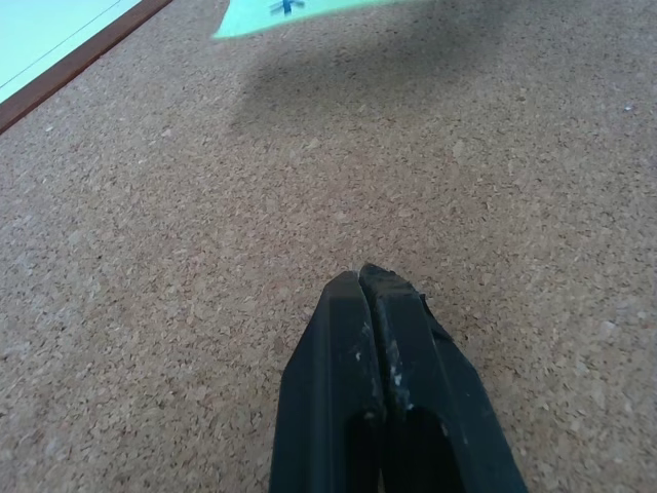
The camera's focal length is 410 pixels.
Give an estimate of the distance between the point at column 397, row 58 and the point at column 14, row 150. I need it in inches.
approximately 7in

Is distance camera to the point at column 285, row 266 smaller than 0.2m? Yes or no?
yes

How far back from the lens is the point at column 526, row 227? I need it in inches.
approximately 4in

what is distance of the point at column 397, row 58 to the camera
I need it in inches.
approximately 7in

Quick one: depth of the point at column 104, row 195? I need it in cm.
approximately 14cm

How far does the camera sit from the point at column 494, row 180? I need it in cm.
approximately 12cm

